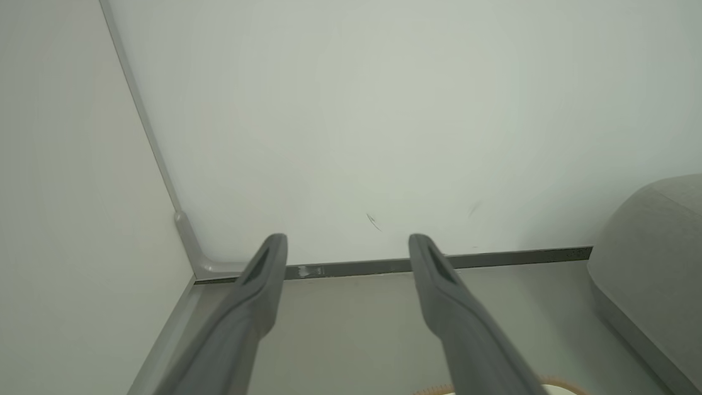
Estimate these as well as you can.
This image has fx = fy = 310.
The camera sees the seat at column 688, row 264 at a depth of 17.8 inches.
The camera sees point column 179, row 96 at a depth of 27.4 inches.
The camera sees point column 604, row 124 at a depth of 28.1 inches.
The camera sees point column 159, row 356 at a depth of 25.7 inches.
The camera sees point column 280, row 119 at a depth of 28.3 inches.
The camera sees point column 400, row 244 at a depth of 34.1 inches.
